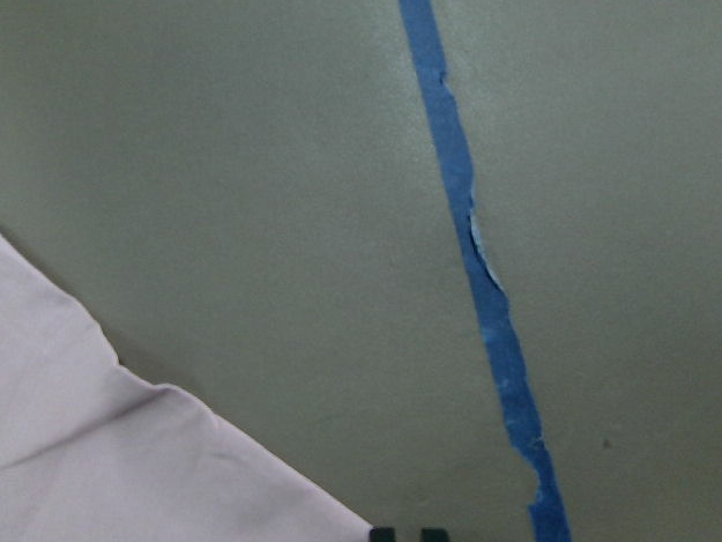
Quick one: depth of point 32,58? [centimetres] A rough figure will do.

approx. 19 centimetres

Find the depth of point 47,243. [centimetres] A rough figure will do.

approx. 18 centimetres

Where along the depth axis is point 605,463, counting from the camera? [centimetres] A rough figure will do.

approx. 15 centimetres

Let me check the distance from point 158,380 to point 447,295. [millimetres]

approx. 97 millimetres

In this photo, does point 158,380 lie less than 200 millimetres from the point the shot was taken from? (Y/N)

Y

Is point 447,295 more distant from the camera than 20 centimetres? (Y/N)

N

